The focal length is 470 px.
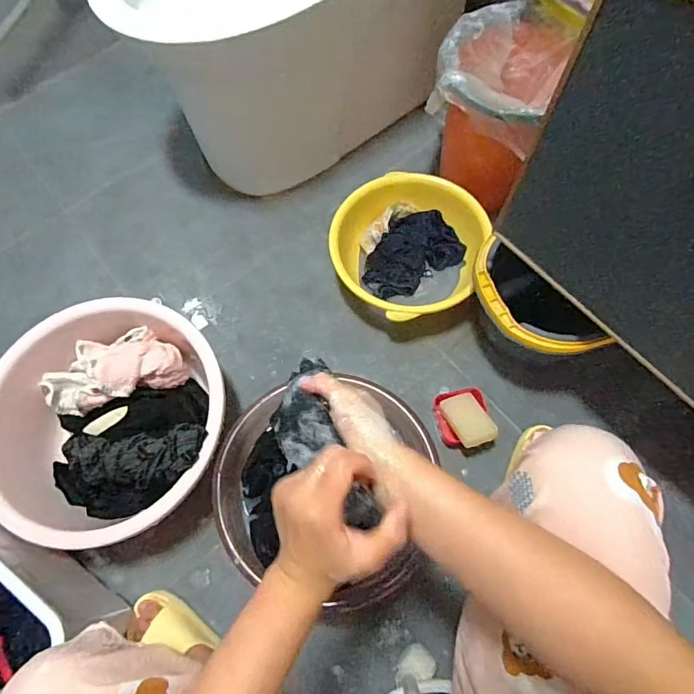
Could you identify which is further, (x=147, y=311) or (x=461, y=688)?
(x=147, y=311)

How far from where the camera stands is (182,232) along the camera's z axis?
106.5cm

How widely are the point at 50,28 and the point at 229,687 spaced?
4.627ft

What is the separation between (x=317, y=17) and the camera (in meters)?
0.733

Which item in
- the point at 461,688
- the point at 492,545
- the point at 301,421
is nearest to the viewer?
the point at 492,545

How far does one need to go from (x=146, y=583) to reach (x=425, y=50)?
1.109 m

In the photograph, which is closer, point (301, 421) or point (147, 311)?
point (301, 421)

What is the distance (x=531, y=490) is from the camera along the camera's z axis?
385mm

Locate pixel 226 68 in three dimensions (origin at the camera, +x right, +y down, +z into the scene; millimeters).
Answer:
(-205, -472, 807)

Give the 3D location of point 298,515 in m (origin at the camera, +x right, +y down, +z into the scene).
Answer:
(-0.035, 0.120, 0.334)

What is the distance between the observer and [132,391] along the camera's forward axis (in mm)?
772

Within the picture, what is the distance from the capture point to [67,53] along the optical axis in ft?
3.819

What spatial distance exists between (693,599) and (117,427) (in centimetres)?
94.3

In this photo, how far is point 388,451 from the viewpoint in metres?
0.376

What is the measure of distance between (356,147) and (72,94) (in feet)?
2.673

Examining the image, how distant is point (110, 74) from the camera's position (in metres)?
1.181

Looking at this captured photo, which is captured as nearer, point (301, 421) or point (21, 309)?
point (301, 421)

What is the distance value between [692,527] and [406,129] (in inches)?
36.49

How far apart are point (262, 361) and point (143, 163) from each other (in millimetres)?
644

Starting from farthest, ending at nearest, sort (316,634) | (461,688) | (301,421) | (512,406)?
(512,406), (316,634), (461,688), (301,421)

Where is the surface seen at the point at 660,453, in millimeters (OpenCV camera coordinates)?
(524, 178, 801)

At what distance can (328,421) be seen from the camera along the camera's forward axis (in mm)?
405

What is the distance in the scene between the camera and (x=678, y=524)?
78.1 cm
